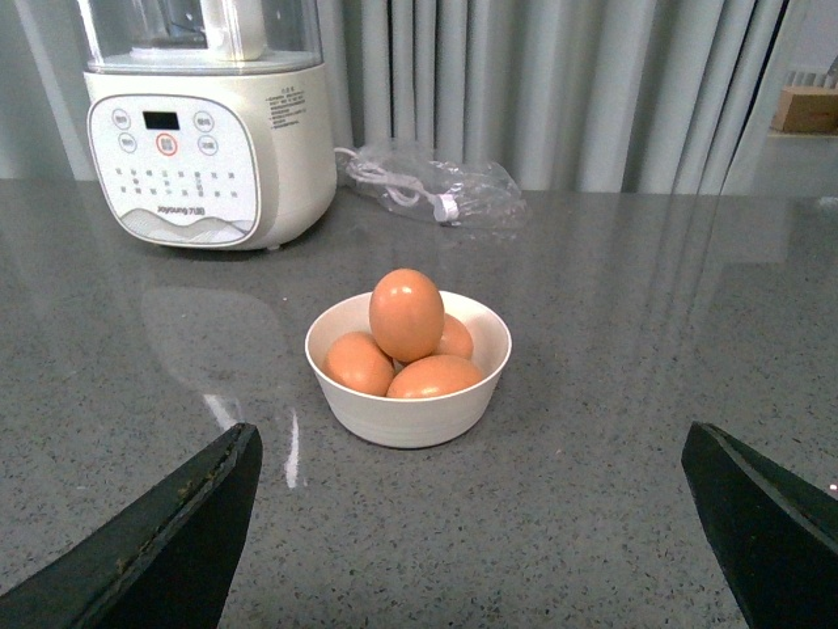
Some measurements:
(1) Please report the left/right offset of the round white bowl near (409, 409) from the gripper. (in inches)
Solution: Left 0.6 inches
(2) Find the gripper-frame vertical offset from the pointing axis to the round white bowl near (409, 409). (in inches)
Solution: Down 4.0 inches
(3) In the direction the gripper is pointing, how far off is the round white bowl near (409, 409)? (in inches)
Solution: 5.2 inches
